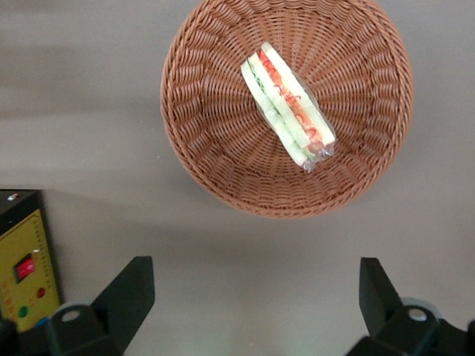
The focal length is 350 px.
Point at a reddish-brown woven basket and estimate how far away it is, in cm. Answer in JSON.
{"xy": [335, 37], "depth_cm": 42.3}
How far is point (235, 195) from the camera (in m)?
0.448
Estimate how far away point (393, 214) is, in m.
0.517
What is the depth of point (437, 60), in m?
0.449
